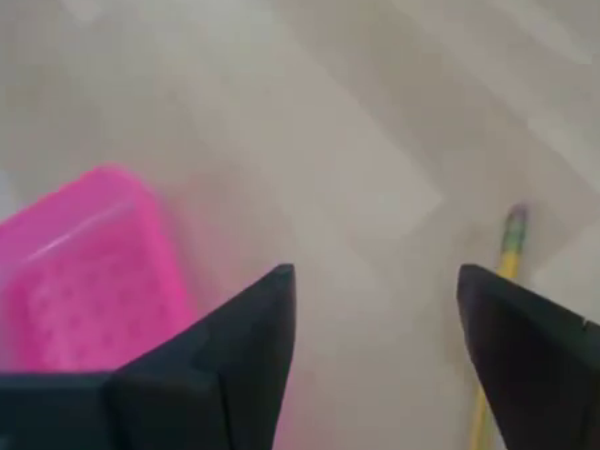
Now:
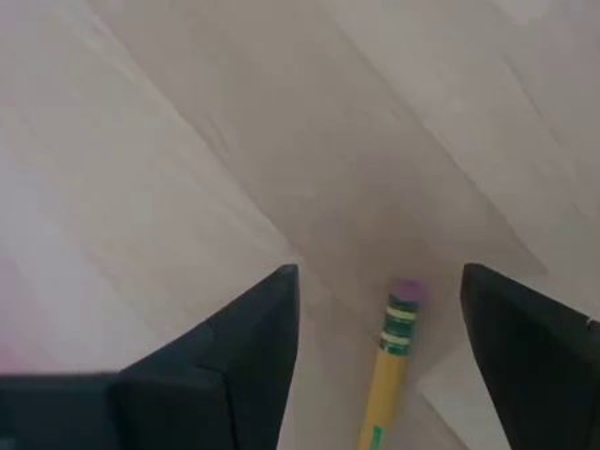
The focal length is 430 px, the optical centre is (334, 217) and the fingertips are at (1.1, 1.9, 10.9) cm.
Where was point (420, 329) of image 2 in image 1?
[529, 238]
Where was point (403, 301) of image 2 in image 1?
[516, 219]
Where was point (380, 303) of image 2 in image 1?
[502, 221]
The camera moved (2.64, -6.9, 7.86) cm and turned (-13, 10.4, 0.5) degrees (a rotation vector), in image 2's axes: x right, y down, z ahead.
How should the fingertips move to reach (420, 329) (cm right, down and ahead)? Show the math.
Match in image 1: (529, 238)
Lens distortion: small
Corrected for the turn = (529, 238) rotated by (13, -10.4, -0.5) degrees = (443, 140)
Disparity in y = 140 - 329 = -189 px
Pixels from centre = 140 - 217 = -77 px
Depth = (focal length * move down - pixels from centre * move ahead) / disparity = (430 * (-6.9) - (-77) * 7.86) / (-189) = (-2967 - (-605.22)) / (-189) = -2361.78 / (-189) = 12.5 cm
Right of the camera = (x - centre x) * depth / focal length = (420 - 334) * 12.5 / 430 = 2.5 cm
Down from the camera = (y - centre y) * depth / focal length = (329 - 217) * 12.5 / 430 = 3.3 cm
From the fingertips = (right, down, depth) - fingertips = (2.5, 3.3, 12.5) - (1.1, 1.9, 10.9) = (1.4, 1.4, 1.6) cm
Is that point where the fingertips would close? no
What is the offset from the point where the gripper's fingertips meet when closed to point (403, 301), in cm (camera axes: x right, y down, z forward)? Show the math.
Match in image 1: (516, 219)
Lens distortion: small
Corrected for the turn = (516, 219) rotated by (13, -10.4, -0.5) degrees = (432, 121)
Disparity in y = 121 - 301 = -180 px
Pixels from centre = 121 - 217 = -96 px
Depth = (focal length * move down - pixels from centre * move ahead) / disparity = (430 * (-6.9) - (-96) * 7.86) / (-180) = (-2967 - (-754.56)) / (-180) = -2212.44 / (-180) = 12.3 cm
Right of the camera = (x - centre x) * depth / focal length = (403 - 334) * 12.3 / 430 = 2.0 cm
Down from the camera = (y - centre y) * depth / focal length = (301 - 217) * 12.3 / 430 = 2.4 cm
From the fingertips = (right, down, depth) - fingertips = (2.0, 2.4, 12.3) - (1.1, 1.9, 10.9) = (0.9, 0.5, 1.4) cm
Is that point where the fingertips would close? maybe
